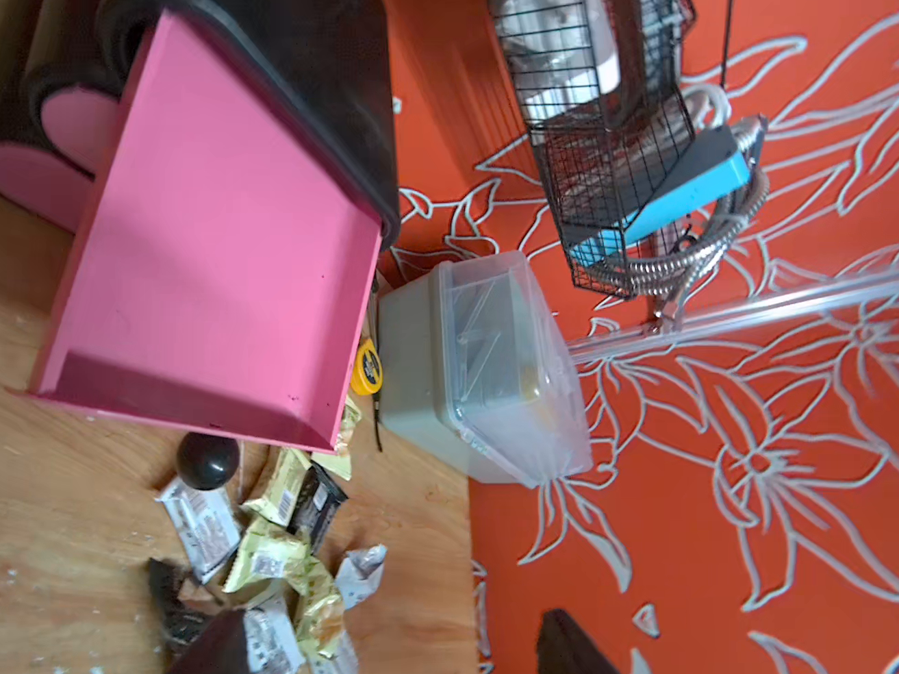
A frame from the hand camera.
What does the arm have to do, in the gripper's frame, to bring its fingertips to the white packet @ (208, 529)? 12.4 cm left, 14.9 cm down, 17.6 cm forward
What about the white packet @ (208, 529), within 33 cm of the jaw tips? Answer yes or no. yes
